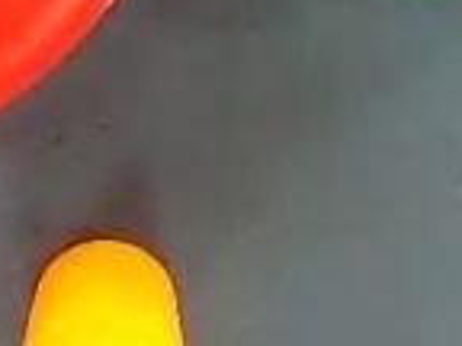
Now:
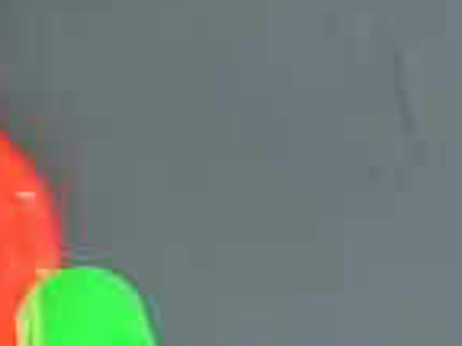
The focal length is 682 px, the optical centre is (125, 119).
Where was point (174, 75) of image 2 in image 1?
out of view
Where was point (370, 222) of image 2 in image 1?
out of view
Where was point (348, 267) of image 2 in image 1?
out of view
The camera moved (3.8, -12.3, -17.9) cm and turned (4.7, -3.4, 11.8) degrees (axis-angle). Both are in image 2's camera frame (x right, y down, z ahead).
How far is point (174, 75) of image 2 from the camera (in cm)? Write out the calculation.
Match in image 1: out of view, so can't triangulate
Estimated depth ≈ 34.2 cm
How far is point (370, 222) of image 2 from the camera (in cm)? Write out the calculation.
Match in image 1: out of view, so can't triangulate
Estimated depth ≈ 34.0 cm
